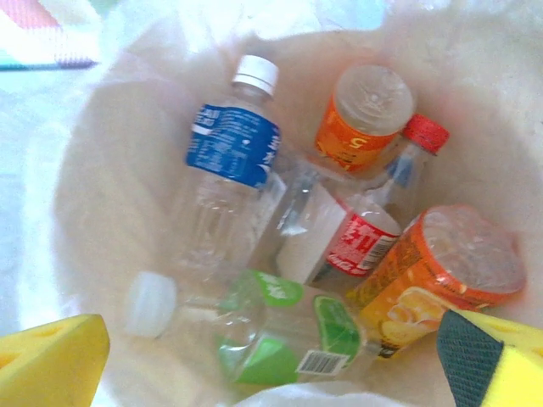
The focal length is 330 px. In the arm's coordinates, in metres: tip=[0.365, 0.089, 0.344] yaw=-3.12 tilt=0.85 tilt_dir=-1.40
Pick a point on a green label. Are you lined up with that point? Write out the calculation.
Green label: at (340, 335)
Where the gripper would land, going straight down: (302, 333)
Offset right in the picture ≈ 0.021 m
Offset up in the picture ≈ -0.001 m
Picture right, in the arm's axes = (cos(yaw), sin(yaw)) = (cos(-3.12), sin(-3.12)) = (-1.000, -0.022)
Picture up, in the arm's axes = (-sin(yaw), cos(yaw)) = (0.022, -1.000)
Move = offset right × picture right + offset up × picture up = 0.021 × (-1.000, -0.022) + (-0.001) × (0.022, -1.000) = (-0.021, 0.001) m
Target = tip + move = (0.365, 0.089) + (-0.021, 0.001) = (0.344, 0.090) m
Distance to move = √((-0.021)² + 0.001²) = 0.021 m
Lined up (within 0.02 m)? 0.021 ≥ 0.02, so no
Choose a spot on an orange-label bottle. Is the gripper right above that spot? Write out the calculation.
Orange-label bottle: at (353, 148)
Where the gripper would land, going straight down: (302, 333)
Offset right in the picture ≈ 0.042 m
Offset up in the picture ≈ 0.133 m
Picture right, in the arm's axes = (cos(yaw), sin(yaw)) = (cos(-3.12), sin(-3.12)) = (-1.000, -0.022)
Picture up, in the arm's axes = (-sin(yaw), cos(yaw)) = (0.022, -1.000)
Move = offset right × picture right + offset up × picture up = 0.042 × (-1.000, -0.022) + 0.133 × (0.022, -1.000) = (-0.039, -0.134) m
Target = tip + move = (0.365, 0.089) + (-0.039, -0.134) = (0.326, -0.045) m
Distance to move = √((-0.039)² + (-0.134)²) = 0.140 m
Lined up (within 0.02 m)? 0.140 ≥ 0.02, so no
